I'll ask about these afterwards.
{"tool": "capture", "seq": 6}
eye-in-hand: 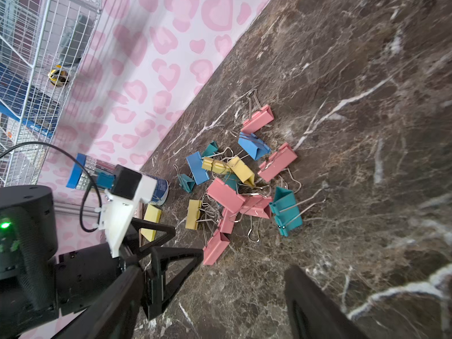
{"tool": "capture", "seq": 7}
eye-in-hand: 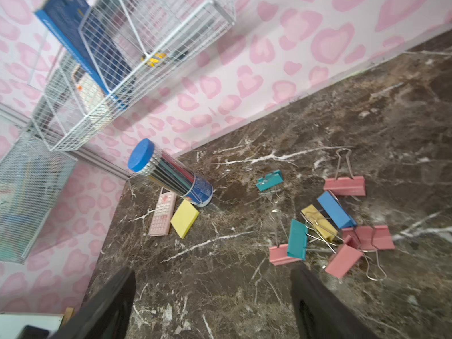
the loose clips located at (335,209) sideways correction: Right 7.1 inches.
